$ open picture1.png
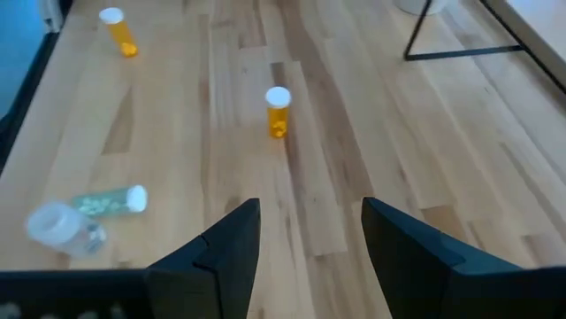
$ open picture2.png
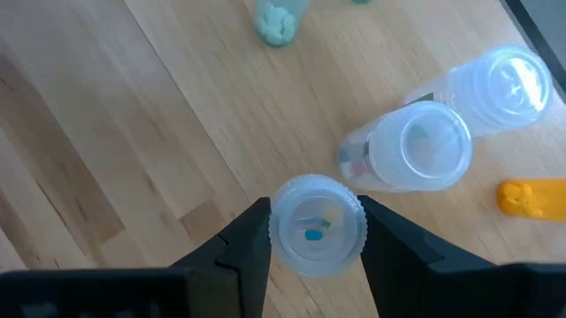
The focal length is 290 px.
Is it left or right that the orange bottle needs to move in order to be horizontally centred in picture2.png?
left
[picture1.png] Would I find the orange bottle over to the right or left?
left
